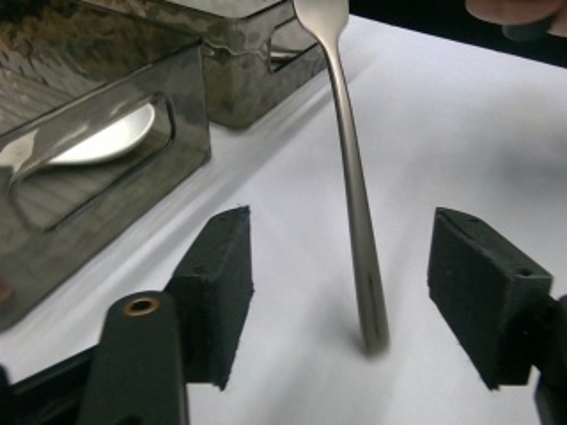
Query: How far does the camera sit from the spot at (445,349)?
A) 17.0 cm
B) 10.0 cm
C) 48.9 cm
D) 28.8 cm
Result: A
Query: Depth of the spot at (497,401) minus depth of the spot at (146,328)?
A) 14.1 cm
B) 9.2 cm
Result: B
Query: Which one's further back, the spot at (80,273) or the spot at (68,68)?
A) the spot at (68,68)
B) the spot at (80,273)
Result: A
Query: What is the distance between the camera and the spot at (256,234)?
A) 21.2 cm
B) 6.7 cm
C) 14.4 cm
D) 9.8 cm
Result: A
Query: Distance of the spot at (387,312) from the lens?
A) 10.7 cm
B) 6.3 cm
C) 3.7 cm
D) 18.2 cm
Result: D
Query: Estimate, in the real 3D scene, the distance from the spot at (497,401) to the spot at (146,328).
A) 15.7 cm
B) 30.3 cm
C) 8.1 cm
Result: A
